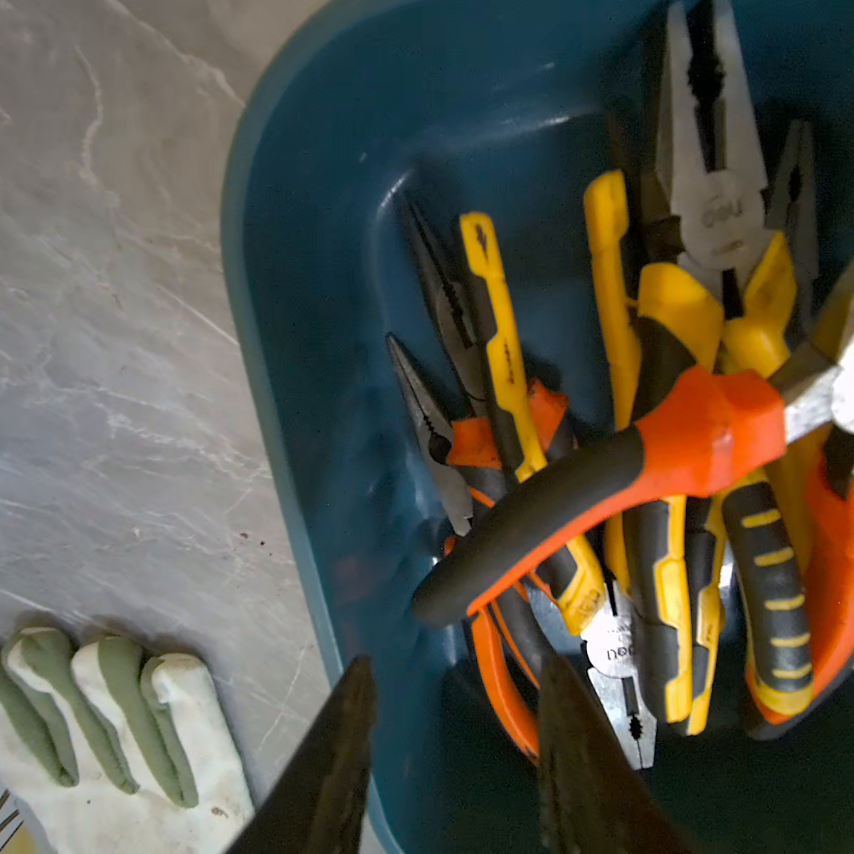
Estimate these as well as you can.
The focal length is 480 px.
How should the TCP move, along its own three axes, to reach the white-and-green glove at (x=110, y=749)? Move 0.171 meters left, 0.161 meters down and 0.080 meters forward.
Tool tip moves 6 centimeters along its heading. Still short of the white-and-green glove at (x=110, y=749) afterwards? yes
